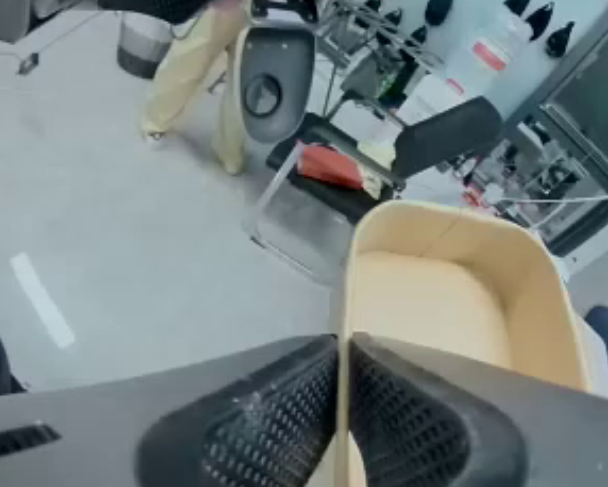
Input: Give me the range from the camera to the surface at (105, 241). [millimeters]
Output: roughly 1354 millimeters
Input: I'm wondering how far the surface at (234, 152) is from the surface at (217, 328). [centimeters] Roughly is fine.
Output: roughly 91 centimeters
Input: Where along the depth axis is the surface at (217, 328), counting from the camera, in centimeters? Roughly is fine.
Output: roughly 138 centimeters
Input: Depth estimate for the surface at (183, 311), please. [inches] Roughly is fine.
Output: roughly 53 inches
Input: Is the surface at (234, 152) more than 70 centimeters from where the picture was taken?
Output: yes
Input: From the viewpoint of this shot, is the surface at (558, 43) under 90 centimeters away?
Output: no
